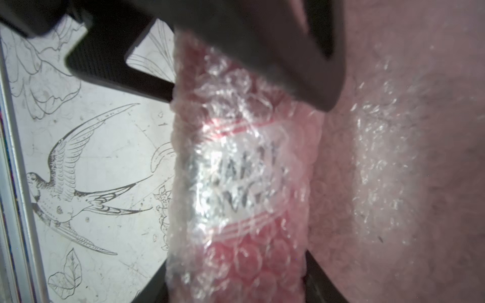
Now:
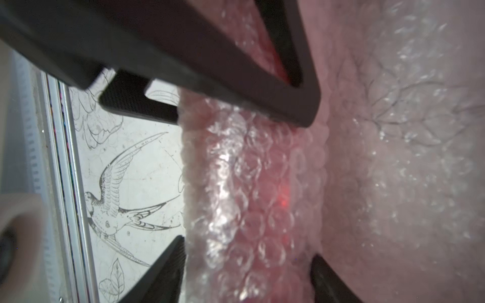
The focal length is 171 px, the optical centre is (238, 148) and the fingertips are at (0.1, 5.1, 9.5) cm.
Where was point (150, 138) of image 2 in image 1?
[116, 109]
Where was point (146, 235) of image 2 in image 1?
[111, 220]
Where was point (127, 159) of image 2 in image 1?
[86, 133]
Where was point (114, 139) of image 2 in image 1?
[68, 108]
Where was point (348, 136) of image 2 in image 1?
[340, 124]
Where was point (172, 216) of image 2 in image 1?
[143, 198]
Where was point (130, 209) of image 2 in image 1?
[89, 192]
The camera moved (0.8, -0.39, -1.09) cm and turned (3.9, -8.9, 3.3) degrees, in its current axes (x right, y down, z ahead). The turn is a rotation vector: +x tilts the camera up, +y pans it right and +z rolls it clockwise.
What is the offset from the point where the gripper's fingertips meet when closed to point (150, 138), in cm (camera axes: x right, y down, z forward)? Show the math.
In image 1: (116, 109)
Lens distortion: small
Without the rotation = (116, 109) rotated by (-3.9, 8.9, -3.3) degrees = (152, 130)
Parallax in y = 130 - 138 = -8 px, too small to triangulate
Estimated depth ≈ 16.3 cm
Right of the camera = (x - centre x) * depth / focal length = (150 - 238) * 16.3 / 171 = -8.4 cm
Down from the camera = (y - centre y) * depth / focal length = (138 - 148) * 16.3 / 171 = -1.0 cm
From the fingertips = (right, down, depth) - fingertips = (-8.4, -1.0, 16.3) - (0.1, 5.1, 9.5) = (-8.5, -6.1, 6.8) cm
Between the fingers? no
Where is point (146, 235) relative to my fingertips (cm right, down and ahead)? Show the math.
In image 1: (111, 220)
Lens distortion: small
Without the rotation = (111, 220) rotated by (-3.9, 8.9, -3.3) degrees = (149, 233)
Parallax in x = 149 - 146 = 3 px, too small to triangulate
Estimated depth ≈ 17.4 cm
Right of the camera ≈ -9.4 cm
Down from the camera ≈ 8.3 cm
From the fingertips = (right, down, depth) - fingertips = (-9.4, 8.3, 17.4) - (0.1, 5.1, 9.5) = (-9.5, 3.2, 7.9) cm
Between the fingers? no
